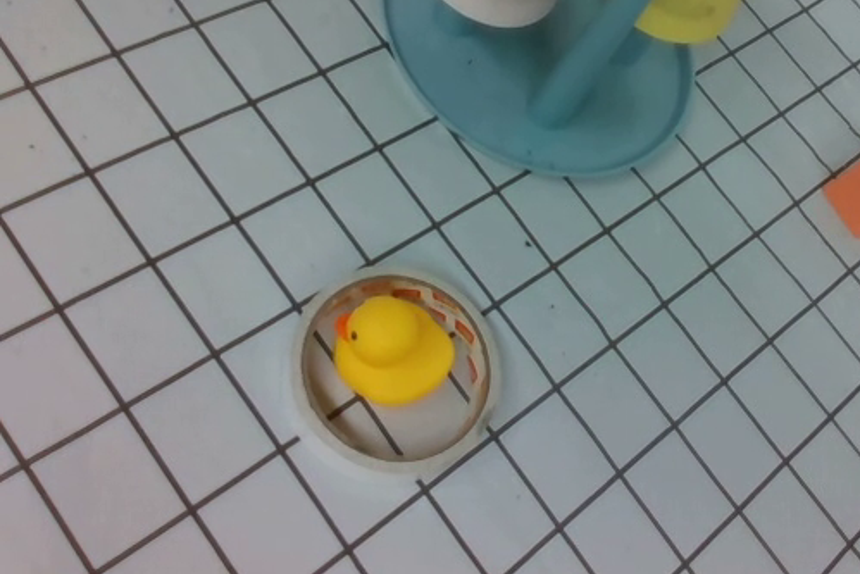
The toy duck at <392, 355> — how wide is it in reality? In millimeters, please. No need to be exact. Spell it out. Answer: fifty millimetres
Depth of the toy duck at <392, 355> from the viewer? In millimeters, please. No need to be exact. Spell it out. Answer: four hundred twenty-nine millimetres
